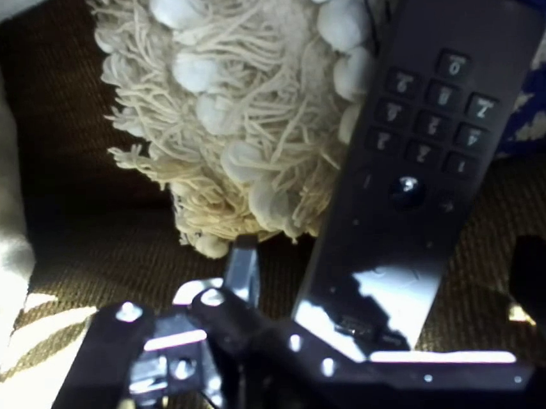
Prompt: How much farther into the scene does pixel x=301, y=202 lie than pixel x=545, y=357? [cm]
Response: Just about 4.2 cm.

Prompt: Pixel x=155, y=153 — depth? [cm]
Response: Pixel x=155, y=153 sits about 21.1 cm away.

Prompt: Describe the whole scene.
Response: A dark remote with a number pad rests on a brown ribbed fabric surface, beside a cream textile covered in fringe and white pom-poms. Bright light falls on the lower left and glares off one end of the remote, and some blue and white patterned material shows at the right edge. Black and metallic gripper parts reach across the bottom of the view.

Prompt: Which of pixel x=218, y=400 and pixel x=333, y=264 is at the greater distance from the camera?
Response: Pixel x=333, y=264 is further.

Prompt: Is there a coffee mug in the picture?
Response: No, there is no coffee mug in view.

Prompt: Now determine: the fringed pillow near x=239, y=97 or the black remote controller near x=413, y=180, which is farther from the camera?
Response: Probably the fringed pillow.

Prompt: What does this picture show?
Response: A black remote control lies on brown fabric next to a cream, fringed item with white pom-poms, with parts of a dark gripper in the foreground.

